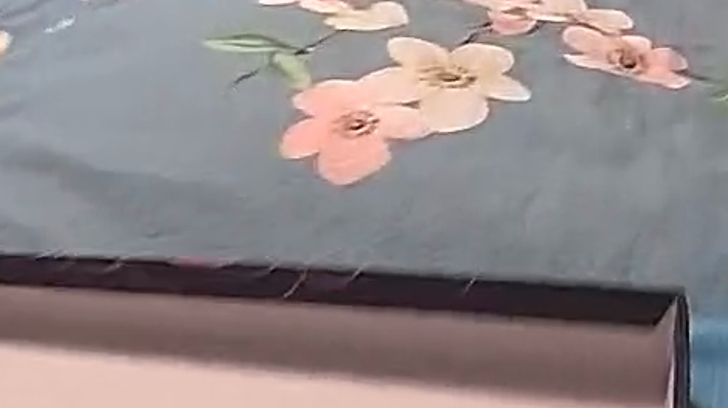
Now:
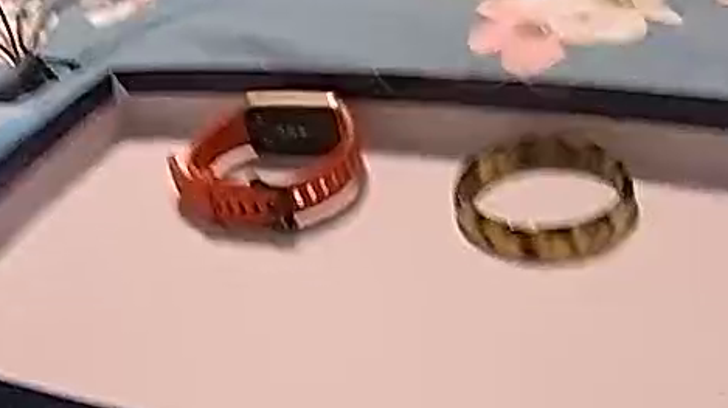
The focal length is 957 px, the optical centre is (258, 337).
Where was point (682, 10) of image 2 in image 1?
[529, 80]
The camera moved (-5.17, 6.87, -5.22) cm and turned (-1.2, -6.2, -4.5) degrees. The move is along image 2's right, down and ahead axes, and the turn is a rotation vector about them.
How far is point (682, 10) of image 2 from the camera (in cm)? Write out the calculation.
In image 1: (529, 80)
Lens distortion: too large to triangulate
Depth by eye ≈ 55.0 cm
